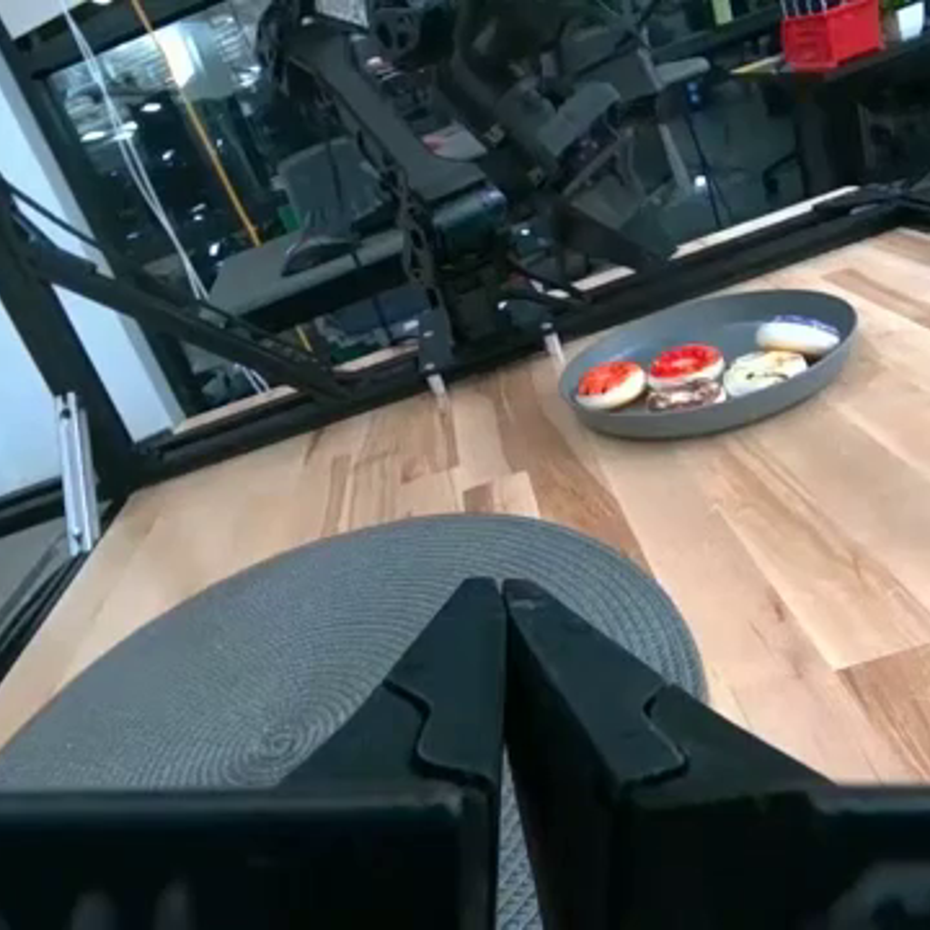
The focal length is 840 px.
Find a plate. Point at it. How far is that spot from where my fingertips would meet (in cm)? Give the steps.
Where the fingertips would meet: at (508, 613), depth ≈ 10.9 cm
Plate: at (719, 321), depth ≈ 63.0 cm
Forward = object depth − fingertip depth = 63.0 − 10.9 = 52.1 cm
Right of the fingertips ≈ 21.0 cm
Down from the fingertips ≈ -13.0 cm
Total distance = √(forward² + right² + down²) = √(52.1² + 21.0² + (-13.0)²) = 57.7 cm
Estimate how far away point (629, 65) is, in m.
0.535
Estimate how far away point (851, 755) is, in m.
0.269
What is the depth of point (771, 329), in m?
0.539
